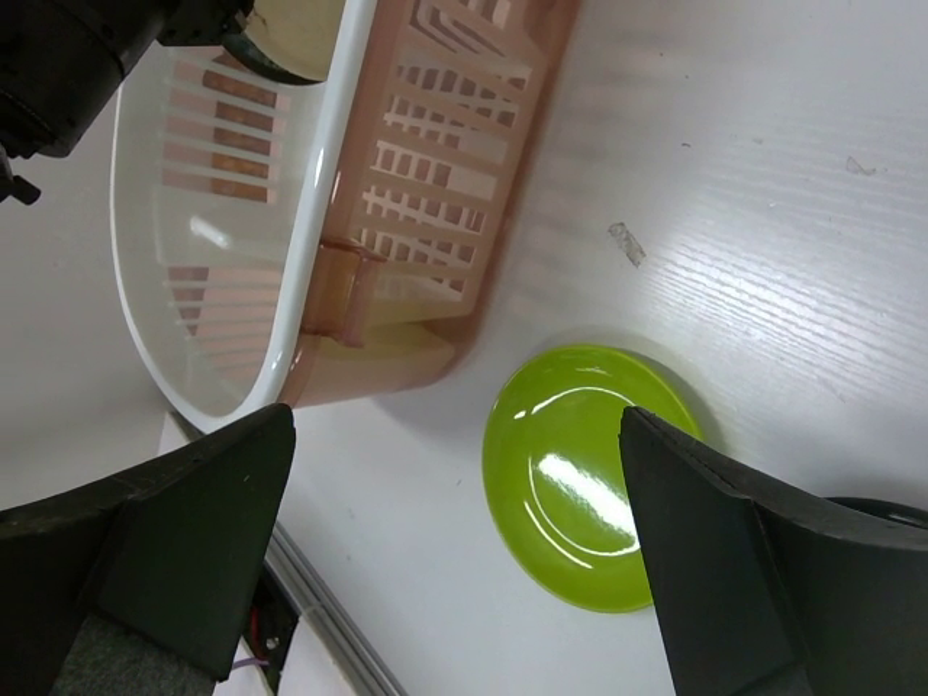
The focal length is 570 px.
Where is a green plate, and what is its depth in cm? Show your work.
Position in the image: (553, 463)
Edge pixels: (547, 587), (617, 351)
Size in pixels = √((617 - 547)² + (587 - 351)²) = 246 px
Real size ≈ 14.8 cm
Distance from the camera = focal length × real size / size in pixels = 570 × 14.8 / 246 = 34.3 cm
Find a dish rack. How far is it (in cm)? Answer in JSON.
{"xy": [311, 232], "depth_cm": 25.3}
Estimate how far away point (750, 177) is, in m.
0.28
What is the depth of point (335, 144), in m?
0.24
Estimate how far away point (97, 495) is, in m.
0.09
